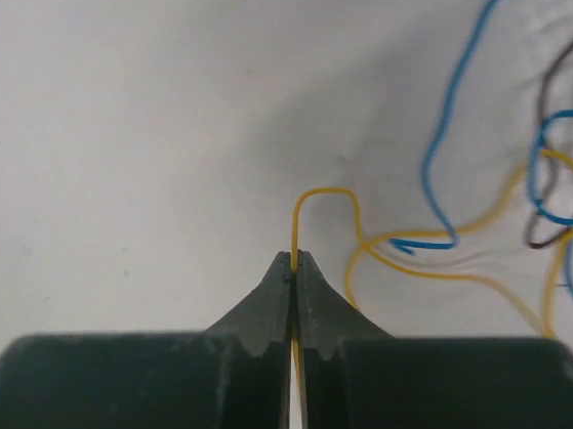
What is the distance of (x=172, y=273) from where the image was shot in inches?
8.59

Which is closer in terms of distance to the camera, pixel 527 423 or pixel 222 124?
pixel 527 423

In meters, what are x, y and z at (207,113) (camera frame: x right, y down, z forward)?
(-0.034, -0.043, 0.172)

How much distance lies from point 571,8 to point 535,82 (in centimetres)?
2.1

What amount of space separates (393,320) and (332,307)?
99 millimetres

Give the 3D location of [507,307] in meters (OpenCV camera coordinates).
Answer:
(0.089, 0.037, 0.157)

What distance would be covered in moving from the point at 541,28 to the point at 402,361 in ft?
0.42

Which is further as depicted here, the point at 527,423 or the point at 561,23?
the point at 561,23

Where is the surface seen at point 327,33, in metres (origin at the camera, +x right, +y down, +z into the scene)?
(0.015, -0.065, 0.141)

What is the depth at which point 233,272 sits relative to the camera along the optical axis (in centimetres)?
20.2

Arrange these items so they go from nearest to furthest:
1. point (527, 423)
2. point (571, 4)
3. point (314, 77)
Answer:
point (527, 423), point (571, 4), point (314, 77)

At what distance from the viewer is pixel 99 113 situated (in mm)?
193

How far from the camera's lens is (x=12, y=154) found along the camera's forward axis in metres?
0.23

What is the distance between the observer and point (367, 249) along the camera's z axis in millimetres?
170

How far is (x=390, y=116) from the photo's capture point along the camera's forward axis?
144 mm

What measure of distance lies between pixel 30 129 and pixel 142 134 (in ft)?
0.24

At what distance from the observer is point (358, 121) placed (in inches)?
5.89

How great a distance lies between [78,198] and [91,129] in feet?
0.14

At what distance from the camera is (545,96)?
4.89 inches

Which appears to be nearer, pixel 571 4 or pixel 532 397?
pixel 532 397

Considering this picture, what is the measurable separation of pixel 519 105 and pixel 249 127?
100mm

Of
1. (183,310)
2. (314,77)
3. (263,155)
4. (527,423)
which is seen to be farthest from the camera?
(183,310)

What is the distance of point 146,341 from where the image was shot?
3.4 cm
